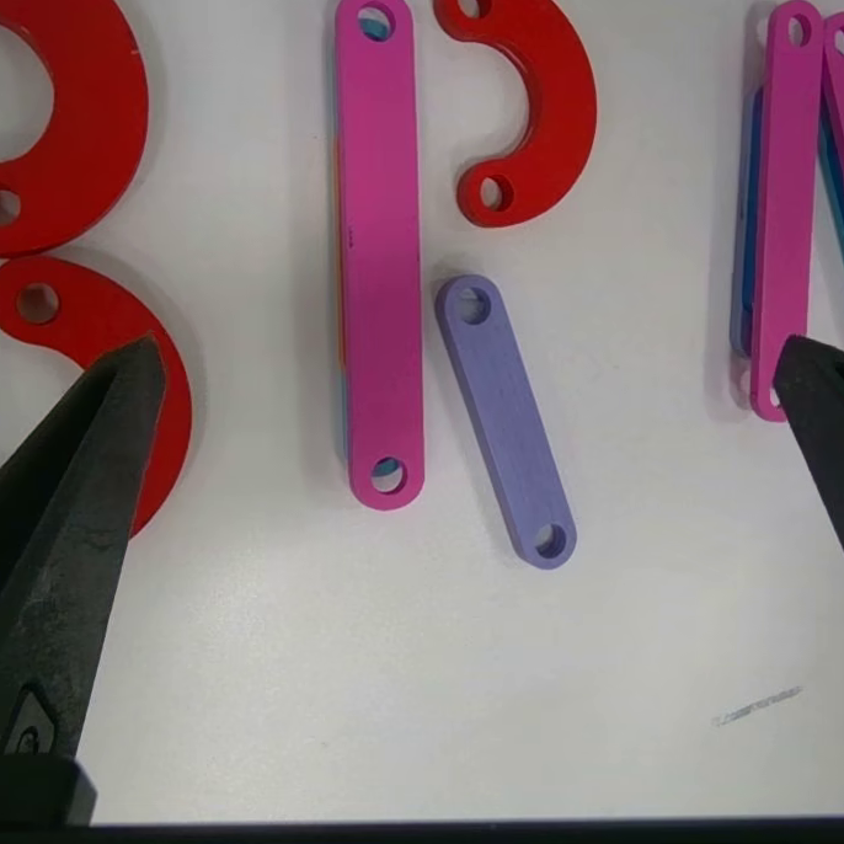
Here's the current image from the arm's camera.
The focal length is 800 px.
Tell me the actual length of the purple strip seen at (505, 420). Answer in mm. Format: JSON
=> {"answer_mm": 88}
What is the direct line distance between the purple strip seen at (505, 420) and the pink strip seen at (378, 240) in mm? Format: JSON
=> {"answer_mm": 61}
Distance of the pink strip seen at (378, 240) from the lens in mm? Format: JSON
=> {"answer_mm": 199}
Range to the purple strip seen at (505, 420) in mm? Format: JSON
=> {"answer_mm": 220}
